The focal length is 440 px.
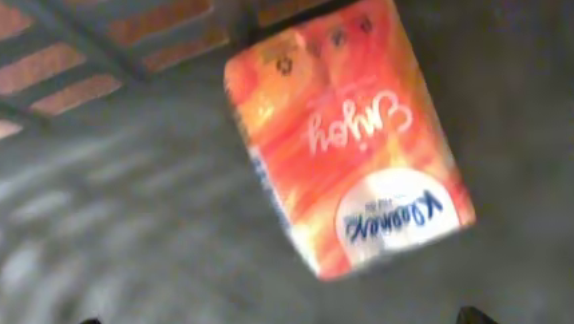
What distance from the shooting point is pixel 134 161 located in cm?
15.5

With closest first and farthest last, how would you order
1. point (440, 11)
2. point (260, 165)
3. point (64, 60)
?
1. point (64, 60)
2. point (260, 165)
3. point (440, 11)

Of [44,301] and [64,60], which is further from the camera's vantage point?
[44,301]

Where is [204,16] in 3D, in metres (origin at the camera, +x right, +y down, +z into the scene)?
(-0.022, -0.037, 0.114)

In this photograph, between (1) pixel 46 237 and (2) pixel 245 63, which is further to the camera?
(1) pixel 46 237

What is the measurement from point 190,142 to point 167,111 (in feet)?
0.044

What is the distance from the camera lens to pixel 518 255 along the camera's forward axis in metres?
0.153

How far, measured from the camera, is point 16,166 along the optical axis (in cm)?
14.9

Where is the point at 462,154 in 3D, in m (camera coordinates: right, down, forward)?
(0.061, -0.002, 0.154)

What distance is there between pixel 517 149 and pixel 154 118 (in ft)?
0.417

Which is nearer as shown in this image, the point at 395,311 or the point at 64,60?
the point at 64,60

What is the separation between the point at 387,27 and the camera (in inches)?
5.04

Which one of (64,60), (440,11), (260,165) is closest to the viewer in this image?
(64,60)

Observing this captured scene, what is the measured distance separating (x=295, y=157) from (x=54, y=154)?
8.7cm

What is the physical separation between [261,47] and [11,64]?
0.210 ft

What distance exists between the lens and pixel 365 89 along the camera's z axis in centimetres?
12.7

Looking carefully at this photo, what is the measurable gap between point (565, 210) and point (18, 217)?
196 mm

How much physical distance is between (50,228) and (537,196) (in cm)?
17.5

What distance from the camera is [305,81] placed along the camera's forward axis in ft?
0.414

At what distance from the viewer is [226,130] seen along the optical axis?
15.6 centimetres

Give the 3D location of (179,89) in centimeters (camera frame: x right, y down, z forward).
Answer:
(-3.7, -2.5, 14.9)

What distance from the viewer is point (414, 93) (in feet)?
0.423

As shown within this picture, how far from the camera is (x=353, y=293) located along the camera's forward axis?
0.154 metres
